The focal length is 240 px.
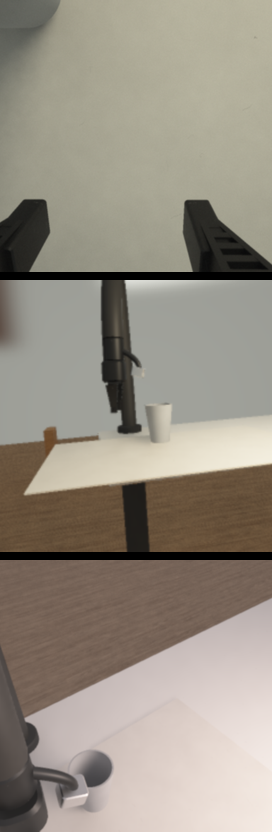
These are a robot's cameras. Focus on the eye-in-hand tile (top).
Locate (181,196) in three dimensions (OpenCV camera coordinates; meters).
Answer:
(0.039, 0.052, 0.209)

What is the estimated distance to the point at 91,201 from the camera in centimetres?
21.3

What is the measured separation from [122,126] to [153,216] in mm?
86

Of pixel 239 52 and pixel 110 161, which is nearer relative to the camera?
pixel 239 52

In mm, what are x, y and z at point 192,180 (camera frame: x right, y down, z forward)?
(47, 37, 204)

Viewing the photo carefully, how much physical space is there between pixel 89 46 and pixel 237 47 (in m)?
0.10

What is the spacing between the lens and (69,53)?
0.18 metres

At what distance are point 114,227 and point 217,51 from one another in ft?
0.55

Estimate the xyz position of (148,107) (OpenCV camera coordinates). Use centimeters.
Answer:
(1.0, -2.1, 18.6)

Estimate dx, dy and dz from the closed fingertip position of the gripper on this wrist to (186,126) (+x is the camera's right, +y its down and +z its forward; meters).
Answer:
(0.047, -0.040, 0.092)

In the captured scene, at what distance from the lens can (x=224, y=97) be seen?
0.599 ft

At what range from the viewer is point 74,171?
0.670 feet

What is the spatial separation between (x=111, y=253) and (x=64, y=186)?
8.0cm

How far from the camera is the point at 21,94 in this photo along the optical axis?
0.19m

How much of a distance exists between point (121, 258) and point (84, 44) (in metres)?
0.19

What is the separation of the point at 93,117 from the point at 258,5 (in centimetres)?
13.8

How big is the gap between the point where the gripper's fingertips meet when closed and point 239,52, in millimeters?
143

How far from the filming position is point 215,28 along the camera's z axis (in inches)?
6.64

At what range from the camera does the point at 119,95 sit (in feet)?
0.60

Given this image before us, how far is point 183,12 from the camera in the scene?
0.17 meters

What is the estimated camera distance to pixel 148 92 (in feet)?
0.60
